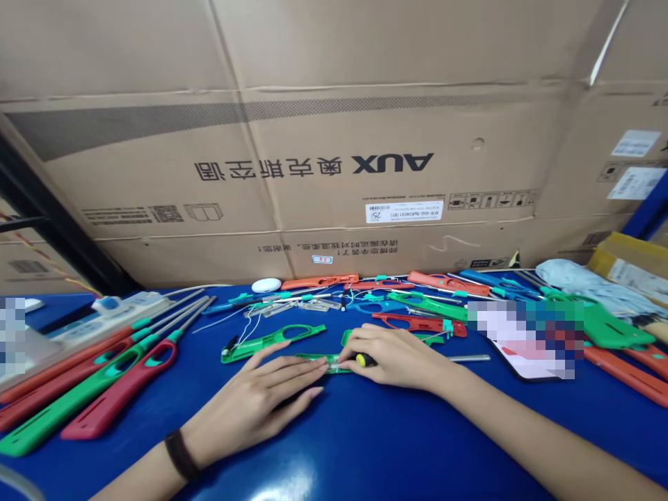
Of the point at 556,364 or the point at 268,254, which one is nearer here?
the point at 556,364

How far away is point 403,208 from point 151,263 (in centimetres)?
54.7

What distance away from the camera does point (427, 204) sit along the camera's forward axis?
39.6 centimetres

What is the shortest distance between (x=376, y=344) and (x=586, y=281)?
1.474 ft

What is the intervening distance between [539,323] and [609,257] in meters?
0.250

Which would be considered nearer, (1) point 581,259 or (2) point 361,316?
(2) point 361,316

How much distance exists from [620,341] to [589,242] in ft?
1.150

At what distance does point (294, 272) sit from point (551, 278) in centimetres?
55.0

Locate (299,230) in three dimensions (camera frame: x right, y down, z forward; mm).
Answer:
(-64, -52, 451)

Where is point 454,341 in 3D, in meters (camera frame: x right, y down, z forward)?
(0.182, 0.182, 0.317)

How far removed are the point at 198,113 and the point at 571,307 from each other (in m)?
0.667

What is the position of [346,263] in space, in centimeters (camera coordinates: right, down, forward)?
(3.2, 3.7, 49.8)

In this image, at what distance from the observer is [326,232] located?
1.469 feet

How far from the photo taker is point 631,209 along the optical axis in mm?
395

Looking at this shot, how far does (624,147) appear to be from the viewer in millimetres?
329

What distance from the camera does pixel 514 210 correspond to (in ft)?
1.279

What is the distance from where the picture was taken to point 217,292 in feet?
1.719

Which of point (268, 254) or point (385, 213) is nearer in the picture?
point (385, 213)

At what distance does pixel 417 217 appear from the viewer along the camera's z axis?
1.345ft

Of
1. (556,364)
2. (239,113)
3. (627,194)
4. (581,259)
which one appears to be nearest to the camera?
(556,364)

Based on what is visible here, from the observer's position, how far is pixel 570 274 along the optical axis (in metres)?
0.392

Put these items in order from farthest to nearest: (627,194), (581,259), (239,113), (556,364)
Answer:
(581,259) > (627,194) > (239,113) > (556,364)

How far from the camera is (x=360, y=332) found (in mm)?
288
